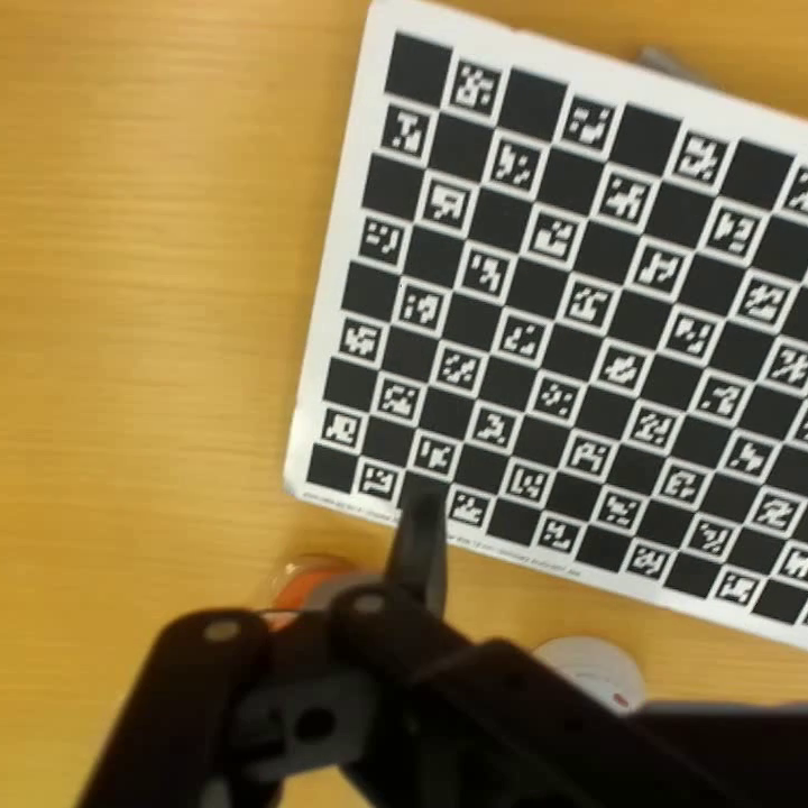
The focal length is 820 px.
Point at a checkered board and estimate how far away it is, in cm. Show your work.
Location: (697, 327)
Edge pixels: (652, 602), (798, 120)
Size in pixels = sqrt((798 - 652)**2 + (602 - 120)**2) = 504 px
Real size ~ 20.2 cm
Depth = focal length * real size / size in pixels = 820 * 20.2 / 504 = 32.9 cm
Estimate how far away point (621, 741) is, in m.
0.082
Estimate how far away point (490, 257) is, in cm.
30.3
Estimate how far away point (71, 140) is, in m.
0.313
